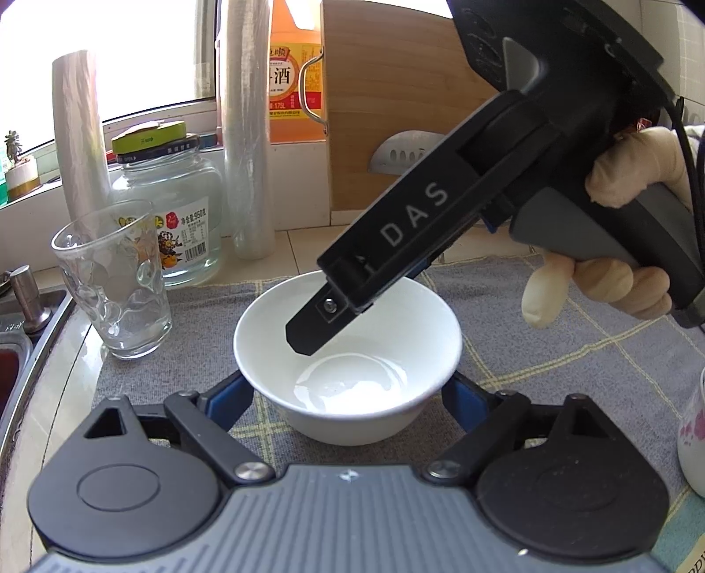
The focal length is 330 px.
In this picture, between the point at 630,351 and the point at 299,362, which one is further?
the point at 630,351

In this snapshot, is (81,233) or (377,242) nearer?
(377,242)

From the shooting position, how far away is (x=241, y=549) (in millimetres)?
39

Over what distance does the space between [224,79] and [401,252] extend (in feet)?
0.84

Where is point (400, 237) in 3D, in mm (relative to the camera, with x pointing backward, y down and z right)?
(-88, -15, 14)

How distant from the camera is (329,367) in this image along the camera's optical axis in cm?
17.4

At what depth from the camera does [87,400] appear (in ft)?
0.53

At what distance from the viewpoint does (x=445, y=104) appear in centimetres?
30.1

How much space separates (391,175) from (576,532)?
0.31m

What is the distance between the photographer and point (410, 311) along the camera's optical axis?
6.79 inches

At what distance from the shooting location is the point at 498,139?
3.16 inches

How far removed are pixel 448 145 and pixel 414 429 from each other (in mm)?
145

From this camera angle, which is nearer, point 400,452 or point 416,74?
point 400,452

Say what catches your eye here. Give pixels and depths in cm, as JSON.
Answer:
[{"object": "bowl", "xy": [348, 357], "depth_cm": 17.9}, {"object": "mat", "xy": [185, 379], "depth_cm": 19.7}]

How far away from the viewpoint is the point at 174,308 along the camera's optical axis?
0.26 m

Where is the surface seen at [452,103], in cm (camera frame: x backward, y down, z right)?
(-30.3, -20.6, 11.1)

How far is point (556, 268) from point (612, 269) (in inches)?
1.07

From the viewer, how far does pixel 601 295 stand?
115 millimetres
